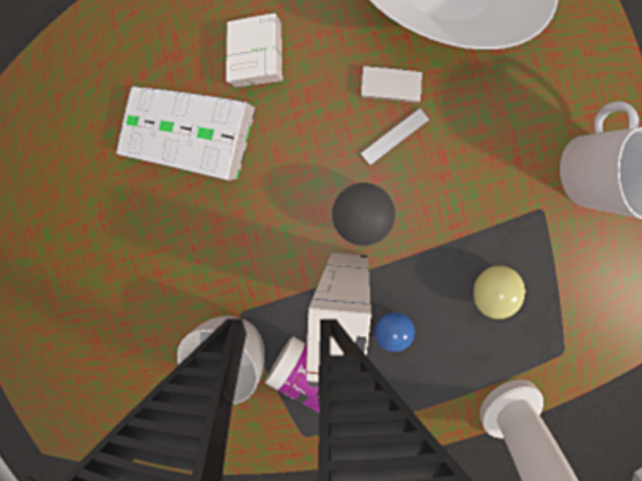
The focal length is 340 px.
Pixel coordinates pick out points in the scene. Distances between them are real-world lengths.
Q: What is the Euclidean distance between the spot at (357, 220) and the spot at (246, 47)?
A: 21.6 cm.
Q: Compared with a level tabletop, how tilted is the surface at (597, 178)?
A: 90°.
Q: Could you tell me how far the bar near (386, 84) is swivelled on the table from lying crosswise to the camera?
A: 4°.
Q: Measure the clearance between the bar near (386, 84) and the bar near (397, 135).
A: 0.7 cm.
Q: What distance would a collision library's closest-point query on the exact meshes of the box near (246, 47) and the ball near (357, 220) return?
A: 13.7 cm.
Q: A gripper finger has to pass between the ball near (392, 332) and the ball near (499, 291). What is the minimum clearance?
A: 7.2 cm.
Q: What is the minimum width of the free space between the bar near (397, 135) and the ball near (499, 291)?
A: 16.3 cm.
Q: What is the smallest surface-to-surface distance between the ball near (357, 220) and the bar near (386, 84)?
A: 9.1 cm.
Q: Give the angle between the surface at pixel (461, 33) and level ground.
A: 46°.
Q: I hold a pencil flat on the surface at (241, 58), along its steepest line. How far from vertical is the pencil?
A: 90°.
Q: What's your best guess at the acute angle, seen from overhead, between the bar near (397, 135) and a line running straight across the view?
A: 39°.
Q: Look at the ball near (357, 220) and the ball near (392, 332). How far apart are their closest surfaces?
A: 8.2 cm.
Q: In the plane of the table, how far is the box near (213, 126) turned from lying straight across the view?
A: 14°.
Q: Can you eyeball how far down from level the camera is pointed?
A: 77°.
